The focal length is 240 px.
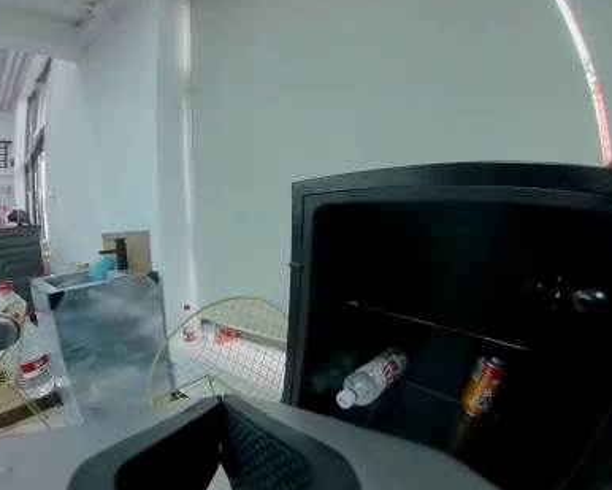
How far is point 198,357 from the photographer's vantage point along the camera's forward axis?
0.984 metres

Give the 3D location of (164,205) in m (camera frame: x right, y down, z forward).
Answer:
(-0.667, -0.214, 1.035)

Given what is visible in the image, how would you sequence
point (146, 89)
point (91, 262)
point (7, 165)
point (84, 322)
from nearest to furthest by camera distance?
point (84, 322)
point (146, 89)
point (91, 262)
point (7, 165)

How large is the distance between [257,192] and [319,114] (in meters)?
0.404

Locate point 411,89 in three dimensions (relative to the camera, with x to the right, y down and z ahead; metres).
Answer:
(0.385, -0.524, 0.802)

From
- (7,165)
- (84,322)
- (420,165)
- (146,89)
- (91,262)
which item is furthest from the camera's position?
(7,165)

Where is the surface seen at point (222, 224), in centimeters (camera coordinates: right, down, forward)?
(-39.9, -10.9, 114.5)

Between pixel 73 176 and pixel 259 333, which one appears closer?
pixel 259 333

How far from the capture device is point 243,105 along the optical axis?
41.18 inches

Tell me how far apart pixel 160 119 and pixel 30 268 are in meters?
1.793

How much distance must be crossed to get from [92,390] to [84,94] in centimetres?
217.3

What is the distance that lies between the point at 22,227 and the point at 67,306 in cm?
164.2

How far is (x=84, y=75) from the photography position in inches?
50.13

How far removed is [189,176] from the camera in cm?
118.3

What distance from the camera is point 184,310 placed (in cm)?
109.1

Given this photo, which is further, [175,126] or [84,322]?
[175,126]

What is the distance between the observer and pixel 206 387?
0.964 metres

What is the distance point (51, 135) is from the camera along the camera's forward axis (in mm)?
1597

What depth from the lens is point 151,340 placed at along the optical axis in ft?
3.062

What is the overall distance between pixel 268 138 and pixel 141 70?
871 millimetres

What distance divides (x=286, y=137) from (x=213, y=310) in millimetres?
931

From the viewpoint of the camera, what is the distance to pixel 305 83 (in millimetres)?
934

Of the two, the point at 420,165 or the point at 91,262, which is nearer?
the point at 420,165
